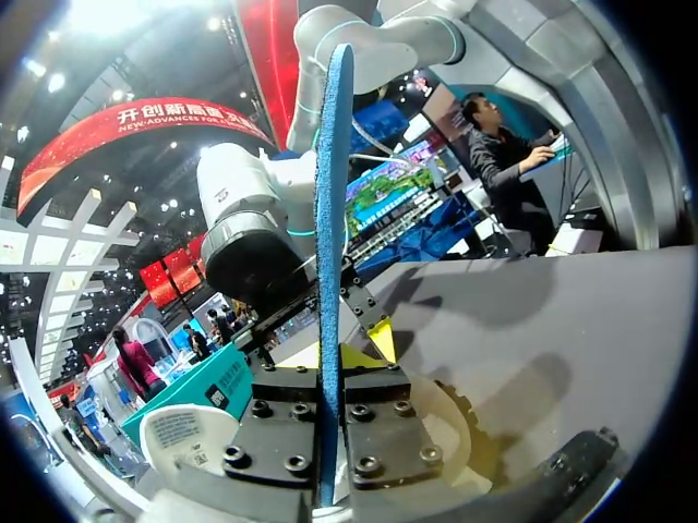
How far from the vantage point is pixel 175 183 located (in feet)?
13.973

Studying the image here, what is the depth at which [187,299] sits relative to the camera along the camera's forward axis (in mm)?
5443

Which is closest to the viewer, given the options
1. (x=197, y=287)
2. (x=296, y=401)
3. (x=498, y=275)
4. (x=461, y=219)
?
(x=296, y=401)

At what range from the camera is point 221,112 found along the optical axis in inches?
144.37

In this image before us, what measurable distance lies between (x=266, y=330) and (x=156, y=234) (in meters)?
7.104

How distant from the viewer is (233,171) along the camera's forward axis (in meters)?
0.246

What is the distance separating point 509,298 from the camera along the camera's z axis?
240 millimetres

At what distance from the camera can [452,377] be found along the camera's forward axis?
0.659 ft

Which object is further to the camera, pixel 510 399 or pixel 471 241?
pixel 471 241

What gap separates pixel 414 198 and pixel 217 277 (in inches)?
102.58

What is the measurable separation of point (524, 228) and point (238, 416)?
5.044 ft

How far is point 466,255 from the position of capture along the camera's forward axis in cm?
245.3

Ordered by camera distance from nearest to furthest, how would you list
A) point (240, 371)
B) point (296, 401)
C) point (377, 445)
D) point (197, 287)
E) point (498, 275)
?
1. point (377, 445)
2. point (296, 401)
3. point (498, 275)
4. point (240, 371)
5. point (197, 287)

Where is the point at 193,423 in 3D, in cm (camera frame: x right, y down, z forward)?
(-8.8, 9.7, 9.0)

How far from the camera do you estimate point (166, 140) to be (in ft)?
10.409

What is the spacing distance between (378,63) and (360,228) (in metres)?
2.213

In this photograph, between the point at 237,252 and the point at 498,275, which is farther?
the point at 498,275

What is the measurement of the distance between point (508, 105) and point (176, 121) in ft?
15.357

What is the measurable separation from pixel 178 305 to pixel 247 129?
5.034m

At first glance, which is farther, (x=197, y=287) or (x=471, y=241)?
(x=197, y=287)

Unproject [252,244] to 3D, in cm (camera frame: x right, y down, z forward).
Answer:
(-6.1, -1.1, 15.0)

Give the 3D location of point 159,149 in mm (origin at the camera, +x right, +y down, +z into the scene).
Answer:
(-3729, -2283, 3224)

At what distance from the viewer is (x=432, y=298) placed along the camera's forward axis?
1.371 feet
